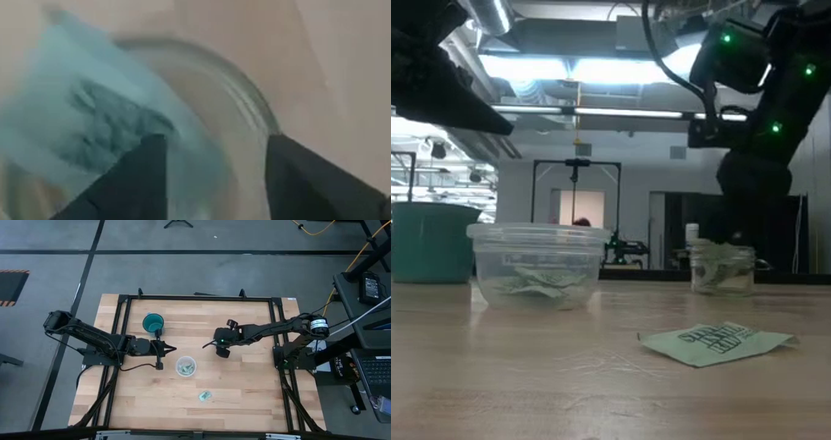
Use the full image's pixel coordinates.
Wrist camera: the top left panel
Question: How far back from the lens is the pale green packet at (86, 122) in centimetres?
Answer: 12.1 centimetres

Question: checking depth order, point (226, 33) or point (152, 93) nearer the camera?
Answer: point (152, 93)

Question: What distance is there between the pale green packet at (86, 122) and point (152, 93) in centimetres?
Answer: 1.9 centimetres

